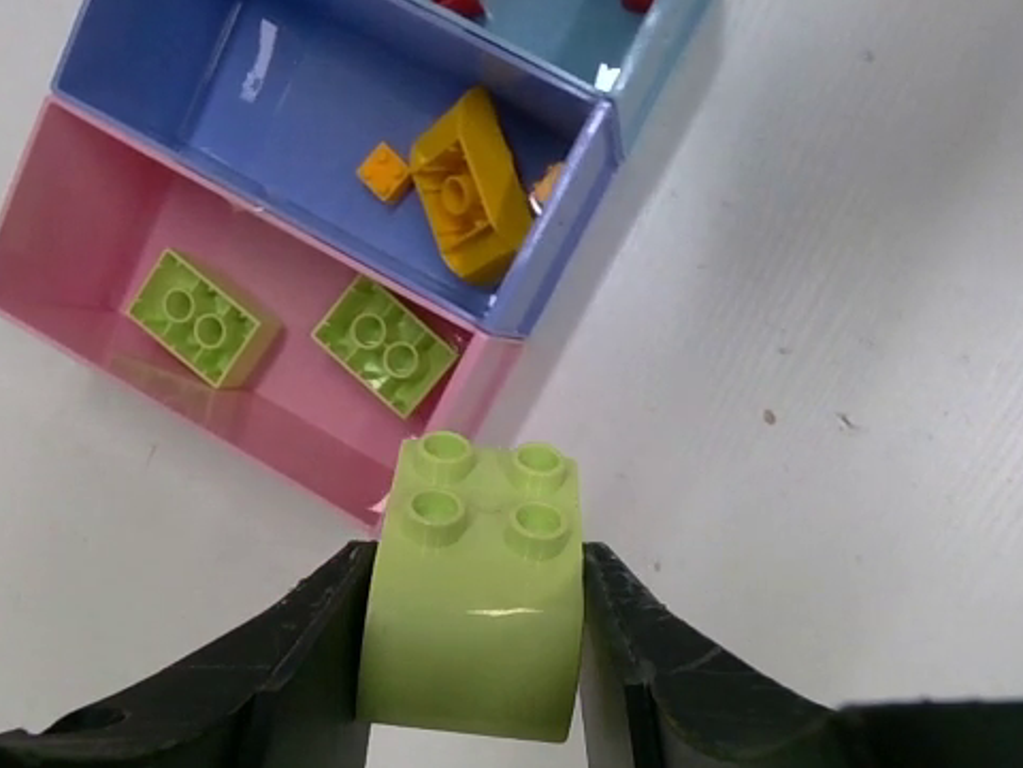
Given that the medium blue bin at 267,62 won't move, must the lime brick at 474,596 go left or right to reach it? Left.
Quick one: in the image, is the medium blue bin at 267,62 down or up from the lime brick at 474,596? Up.
I need to know whether the lime brick at 474,596 is narrow enough for fingers that open to 2 centimetres. Is it? No.
hey, quick one: if someone slid the medium blue bin at 267,62 over to the lime brick at 474,596, would it be getting closer to the camera or farther from it? Closer.
